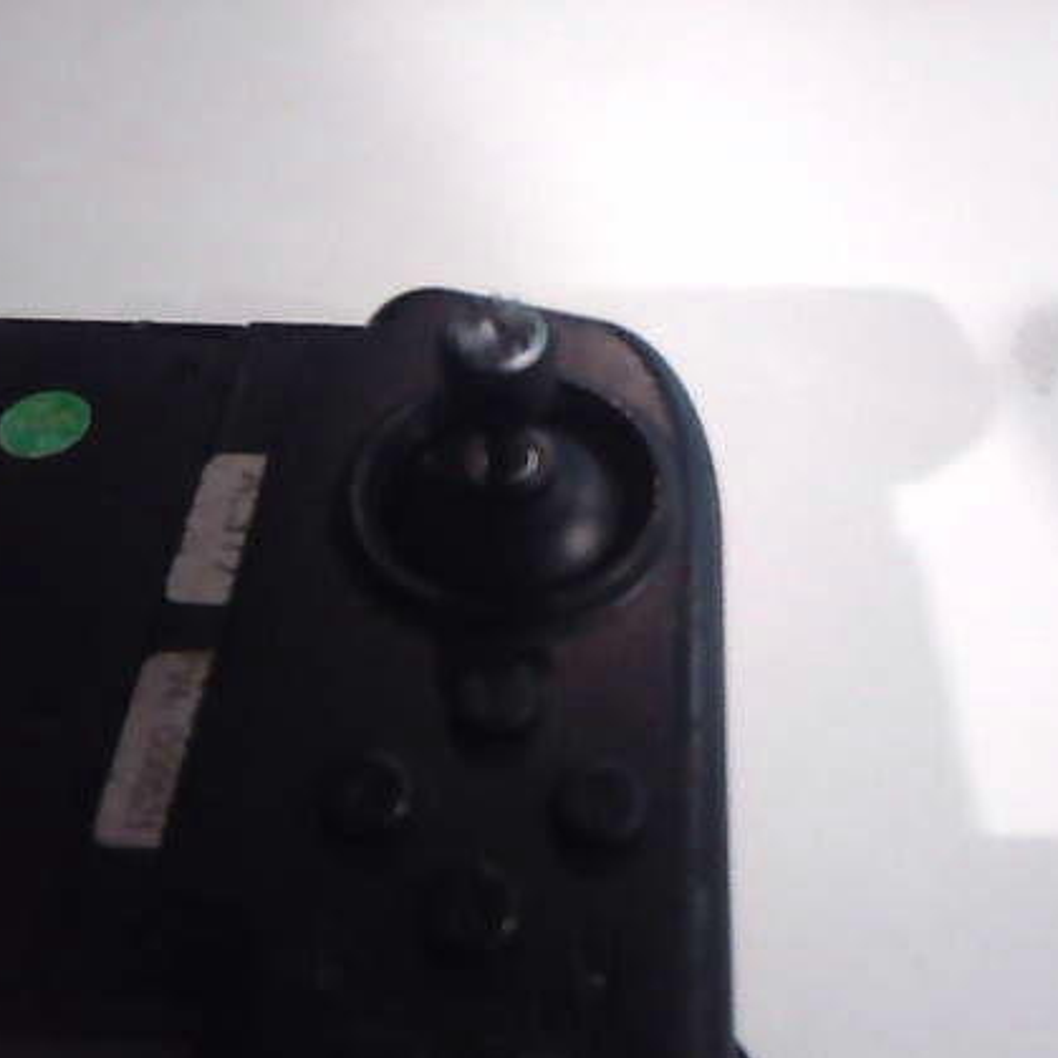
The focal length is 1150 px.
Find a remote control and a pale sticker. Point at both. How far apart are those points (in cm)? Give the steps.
Remote control: at (248, 683), depth ≈ 9.7 cm
Pale sticker: at (157, 725), depth ≈ 10.4 cm
Offset in the image plane ≈ 1.1 cm
Depth offset = 10.4 - 9.7 = 0.7 cm
Straight-line distance = sqrt(offset in the image plane^2 + depth offset^2) = sqrt(1.1^2 + 0.7^2) = 1.3 cm
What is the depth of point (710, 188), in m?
0.187
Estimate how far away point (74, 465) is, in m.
0.123
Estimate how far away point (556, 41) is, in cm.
20.9
